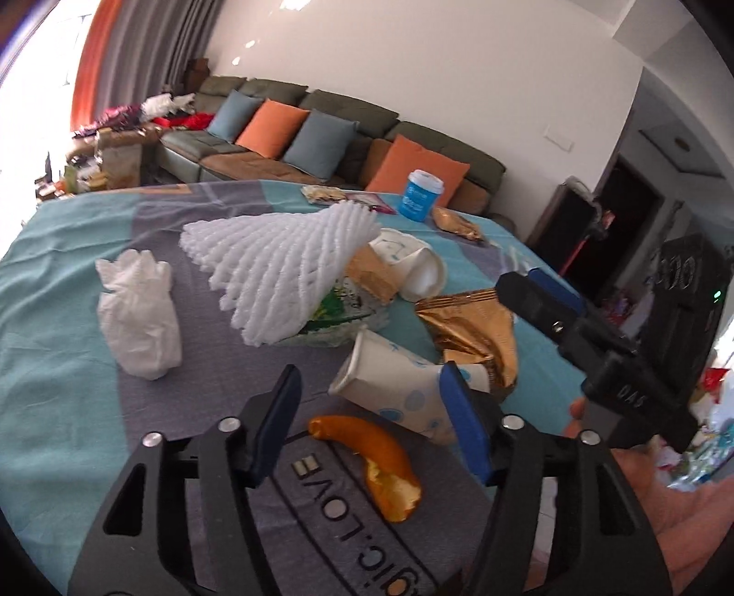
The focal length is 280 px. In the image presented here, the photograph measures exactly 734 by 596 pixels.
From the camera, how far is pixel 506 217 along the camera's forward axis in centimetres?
163.1

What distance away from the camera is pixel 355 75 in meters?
1.557

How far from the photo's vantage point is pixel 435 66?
1335 millimetres

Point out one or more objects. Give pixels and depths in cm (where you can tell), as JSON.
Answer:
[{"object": "white foam fruit net", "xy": [275, 269]}, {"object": "orange peel", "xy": [380, 463], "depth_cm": 12.4}, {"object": "gold wrapper", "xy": [472, 330]}, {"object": "tipped paper cup", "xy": [394, 389], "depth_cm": 13.6}, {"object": "crumpled tissue", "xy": [138, 311], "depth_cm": 11.9}]

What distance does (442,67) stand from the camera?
1.323 metres

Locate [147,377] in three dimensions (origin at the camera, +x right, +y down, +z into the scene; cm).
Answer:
(-11.7, 4.4, 10.8)

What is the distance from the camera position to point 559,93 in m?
1.106

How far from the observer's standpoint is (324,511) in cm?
9.8

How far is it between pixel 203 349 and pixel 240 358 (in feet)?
0.075

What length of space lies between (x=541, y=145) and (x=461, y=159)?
573 millimetres

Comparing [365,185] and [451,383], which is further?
[365,185]

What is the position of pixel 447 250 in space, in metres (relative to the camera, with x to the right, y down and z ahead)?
(0.129, -0.073, 0.449)

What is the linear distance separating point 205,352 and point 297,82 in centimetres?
242.9

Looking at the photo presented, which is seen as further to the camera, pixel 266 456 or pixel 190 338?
pixel 190 338

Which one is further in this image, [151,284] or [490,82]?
[490,82]

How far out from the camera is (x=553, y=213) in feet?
4.735

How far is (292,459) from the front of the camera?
114mm

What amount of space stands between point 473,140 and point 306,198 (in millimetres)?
1598
